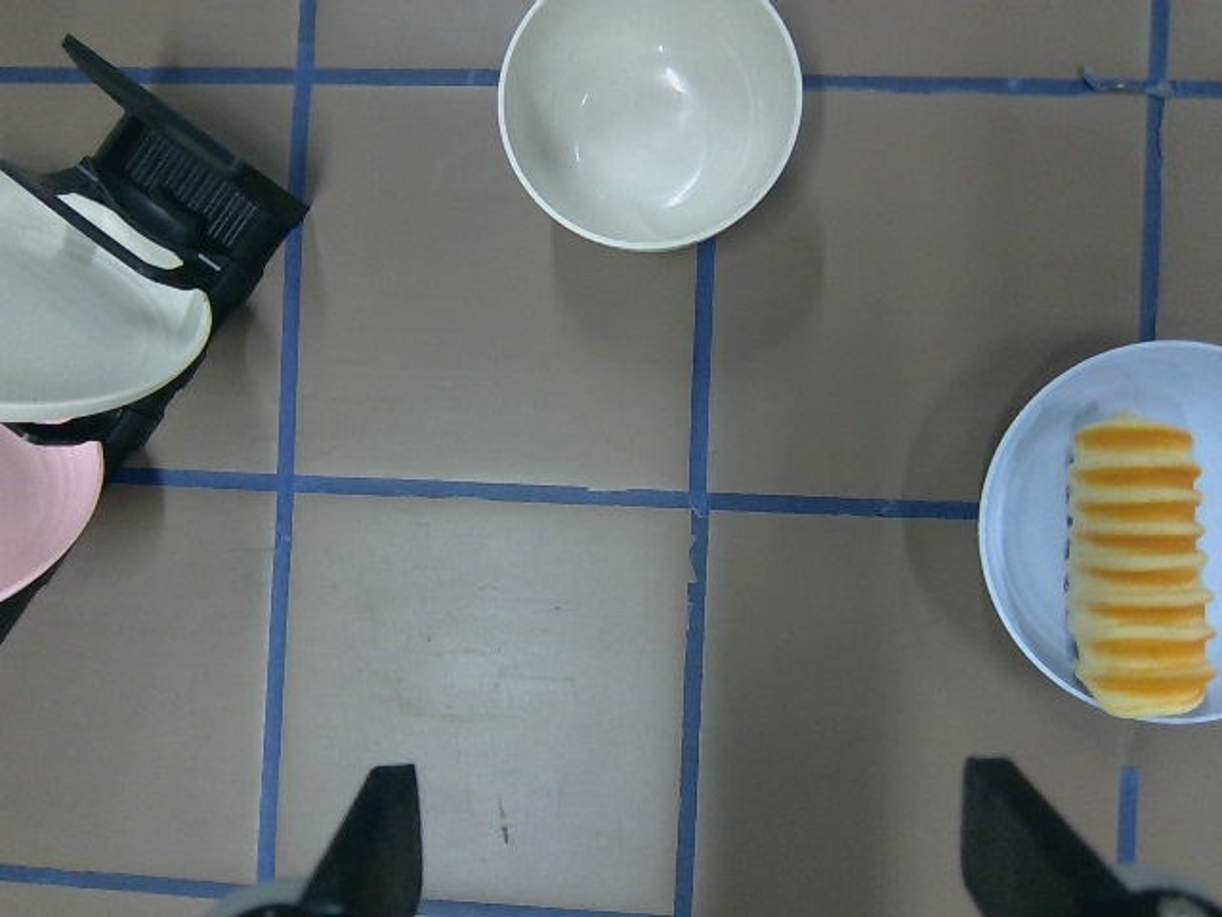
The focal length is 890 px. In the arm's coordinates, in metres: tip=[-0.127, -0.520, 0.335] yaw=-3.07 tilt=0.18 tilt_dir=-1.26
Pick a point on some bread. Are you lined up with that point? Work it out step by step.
Bread: pixel (1140, 568)
Going straight down, the gripper lands at: (672, 602)
Error right in the image ≈ 0.232 m
Error up in the image ≈ 0.018 m
Image right, in the arm's axes = (cos(yaw), sin(yaw)) = (cos(-3.07), sin(-3.07)) = (-0.997, -0.072)
Image up, in the arm's axes = (-sin(yaw), cos(yaw)) = (0.072, -0.997)
Move = error right × image right + error up × image up = 0.232 × (-0.997, -0.072) + 0.018 × (0.072, -0.997) = (-0.230, -0.035) m
New position = tip + move = (-0.127, -0.520) + (-0.230, -0.035) = (-0.357, -0.555) m
Distance to move = √((-0.230)² + (-0.035)²) = 0.233 m
Lined up (within 0.02 m)? 0.233 ≥ 0.02, so no
